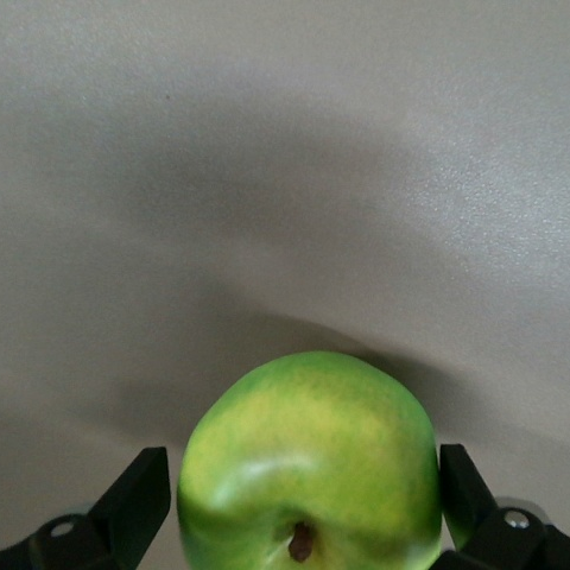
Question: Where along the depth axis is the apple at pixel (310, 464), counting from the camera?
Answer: 4.6 in

